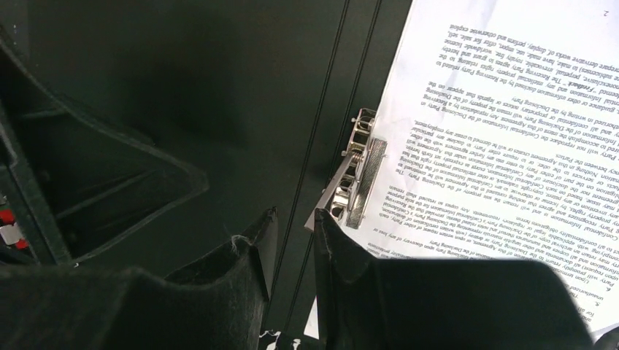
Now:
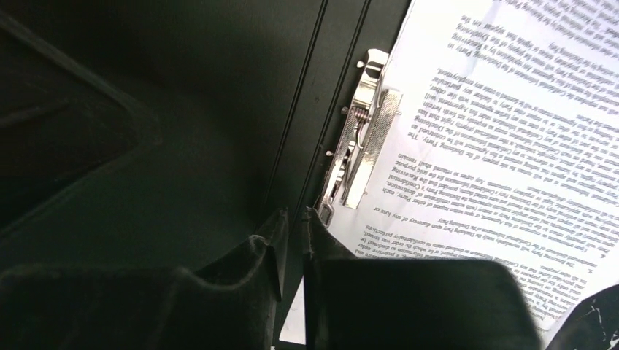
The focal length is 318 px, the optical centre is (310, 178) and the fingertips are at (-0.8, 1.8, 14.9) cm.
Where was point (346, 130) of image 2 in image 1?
[346, 167]
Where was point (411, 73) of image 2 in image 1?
[393, 125]
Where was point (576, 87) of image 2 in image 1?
[549, 130]
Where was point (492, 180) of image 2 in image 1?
[478, 210]
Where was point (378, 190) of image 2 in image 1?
[375, 214]
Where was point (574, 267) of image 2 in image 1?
[579, 298]
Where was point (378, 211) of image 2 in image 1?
[377, 232]
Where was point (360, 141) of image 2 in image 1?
[358, 176]
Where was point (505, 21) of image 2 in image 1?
[464, 84]
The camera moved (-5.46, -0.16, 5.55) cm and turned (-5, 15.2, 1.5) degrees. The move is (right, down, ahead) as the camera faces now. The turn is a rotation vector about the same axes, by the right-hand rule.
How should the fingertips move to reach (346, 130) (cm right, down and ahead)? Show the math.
Match in image 1: (346, 167)
Lens distortion: small
With the camera's turn undone = (346, 167) rotated by (5, -15.2, -1.5) degrees = (260, 139)
Disparity in x = 260 - 346 = -86 px
Pixels from centre = 260 - 310 = -50 px
Depth = (focal length · move right - pixels from centre · move ahead) / disparity = (318 · (-5.46) - (-50) · 5.55) / (-86) = (-1736.28 - (-277.5)) / (-86) = -1458.78 / (-86) = 17.0 cm
Right of the camera = (x - centre x) · depth / focal length = (346 - 310) · 17.0 / 318 = 1.9 cm
Down from the camera = (y - centre y) · depth / focal length = (130 - 178) · 17.0 / 318 = -2.6 cm
From the fingertips = (right, down, depth) - fingertips = (1.9, -2.6, 17.0) - (-0.8, 1.8, 14.9) = (2.7, -4.4, 2.1) cm
Between the fingers? no
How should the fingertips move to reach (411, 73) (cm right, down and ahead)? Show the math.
Match in image 1: (393, 125)
Lens distortion: small
With the camera's turn undone = (393, 125) rotated by (5, -15.2, -1.5) degrees = (306, 97)
Disparity in x = 306 - 411 = -105 px
Pixels from centre = 306 - 310 = -4 px
Depth = (focal length · move right - pixels from centre · move ahead) / disparity = (318 · (-5.46) - (-4) · 5.55) / (-105) = (-1736.28 - (-22.2)) / (-105) = -1714.08 / (-105) = 16.3 cm
Right of the camera = (x - centre x) · depth / focal length = (411 - 310) · 16.3 / 318 = 5.2 cm
Down from the camera = (y - centre y) · depth / focal length = (73 - 178) · 16.3 / 318 = -5.4 cm
From the fingertips = (right, down, depth) - fingertips = (5.2, -5.4, 16.3) - (-0.8, 1.8, 14.9) = (6.0, -7.2, 1.4) cm
Between the fingers? no
